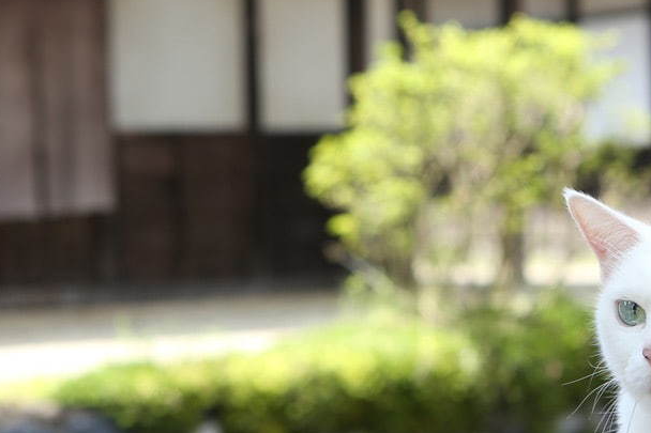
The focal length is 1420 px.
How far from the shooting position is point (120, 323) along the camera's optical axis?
31.2ft

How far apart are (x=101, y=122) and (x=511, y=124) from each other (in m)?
4.45

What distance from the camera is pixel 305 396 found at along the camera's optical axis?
6840 mm

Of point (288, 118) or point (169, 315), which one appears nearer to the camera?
point (169, 315)

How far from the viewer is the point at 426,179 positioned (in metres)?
7.84

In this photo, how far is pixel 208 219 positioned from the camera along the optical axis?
1173cm

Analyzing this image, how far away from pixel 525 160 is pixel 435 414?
1.55m

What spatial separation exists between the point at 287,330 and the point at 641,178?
2.57 m

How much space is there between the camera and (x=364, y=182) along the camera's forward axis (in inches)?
321

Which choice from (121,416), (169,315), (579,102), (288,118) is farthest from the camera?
(288,118)

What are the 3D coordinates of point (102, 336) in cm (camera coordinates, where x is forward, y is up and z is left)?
(900, -75, 140)

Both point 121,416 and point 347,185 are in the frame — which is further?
point 347,185

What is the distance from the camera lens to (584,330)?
7.28m

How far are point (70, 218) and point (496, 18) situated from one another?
872cm

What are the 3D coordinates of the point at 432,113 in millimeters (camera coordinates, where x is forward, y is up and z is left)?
(7758, 565, -586)

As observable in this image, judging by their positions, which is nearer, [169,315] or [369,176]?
[369,176]

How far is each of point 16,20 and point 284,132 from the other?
2360 mm

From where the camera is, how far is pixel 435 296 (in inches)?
307

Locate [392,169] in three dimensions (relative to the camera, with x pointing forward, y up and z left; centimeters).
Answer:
(788, 26, -37)

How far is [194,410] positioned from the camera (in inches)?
264

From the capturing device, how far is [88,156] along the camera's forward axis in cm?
1115

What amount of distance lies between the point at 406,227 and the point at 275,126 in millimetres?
4136

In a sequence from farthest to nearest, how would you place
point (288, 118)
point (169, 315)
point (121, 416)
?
point (288, 118) → point (169, 315) → point (121, 416)
